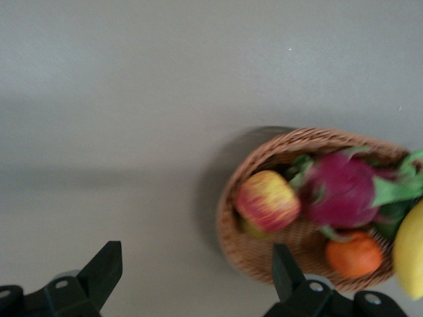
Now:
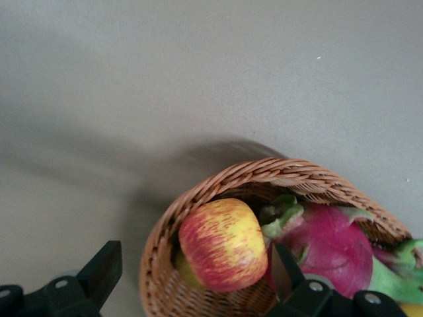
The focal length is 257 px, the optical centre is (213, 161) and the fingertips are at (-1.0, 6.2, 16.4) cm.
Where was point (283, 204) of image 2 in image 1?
[300, 163]
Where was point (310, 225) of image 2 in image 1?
[321, 170]
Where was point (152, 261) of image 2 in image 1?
[224, 229]
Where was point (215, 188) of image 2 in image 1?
[249, 168]
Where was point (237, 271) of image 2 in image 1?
[280, 213]
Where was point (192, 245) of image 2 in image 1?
[246, 208]
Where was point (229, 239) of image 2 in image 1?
[267, 195]
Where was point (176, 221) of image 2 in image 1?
[231, 198]
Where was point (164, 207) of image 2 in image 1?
[218, 193]
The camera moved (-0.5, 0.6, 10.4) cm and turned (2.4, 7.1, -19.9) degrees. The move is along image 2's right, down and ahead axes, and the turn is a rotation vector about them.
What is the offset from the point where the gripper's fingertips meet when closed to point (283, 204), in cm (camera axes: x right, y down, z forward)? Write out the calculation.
Same point in image 1: (300, 163)
Lens distortion: small
Without the rotation = (300, 163) rotated by (-2.4, -7.1, 19.9) degrees = (259, 197)
Disparity in x = 259 − 283 = -24 px
Pixels from centre = 259 − 213 = 46 px
Depth = (focal length × move right − pixels from centre × move ahead) ÷ disparity = (257 × (-0.5) − 46 × 10.4) ÷ (-24) = (-128.5 − 478.4) ÷ (-24) = -606.9 ÷ (-24) = 25.3 cm
Right of the camera = (x − centre x) × depth ÷ focal length = (283 − 213) × 25.3 ÷ 257 = 6.9 cm
Down from the camera = (y − centre y) × depth ÷ focal length = (204 − 161) × 25.3 ÷ 257 = 4.2 cm
From the fingertips = (right, down, depth) − fingertips = (6.9, 4.2, 25.3) − (-1.0, 6.2, 16.4) = (7.9, -2.0, 8.9) cm
Would closing now pinch that exact spot? no
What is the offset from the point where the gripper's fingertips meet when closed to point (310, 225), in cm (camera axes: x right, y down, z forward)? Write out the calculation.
Same point in image 1: (321, 170)
Lens distortion: small
Without the rotation = (321, 170) rotated by (-2.4, -7.1, 19.9) degrees = (275, 210)
Disparity in x = 275 − 310 = -35 px
Pixels from centre = 275 − 213 = 62 px
Depth = (focal length × move right − pixels from centre × move ahead) ÷ disparity = (257 × (-0.5) − 62 × 10.4) ÷ (-35) = (-128.5 − 644.8) ÷ (-35) = -773.3 ÷ (-35) = 22.1 cm
Right of the camera = (x − centre x) × depth ÷ focal length = (310 − 213) × 22.1 ÷ 257 = 8.3 cm
Down from the camera = (y − centre y) × depth ÷ focal length = (225 − 161) × 22.1 ÷ 257 = 5.5 cm
From the fingertips = (right, down, depth) − fingertips = (8.3, 5.5, 22.1) − (-1.0, 6.2, 16.4) = (9.3, -0.7, 5.7) cm
Would closing now pinch that exact spot? no
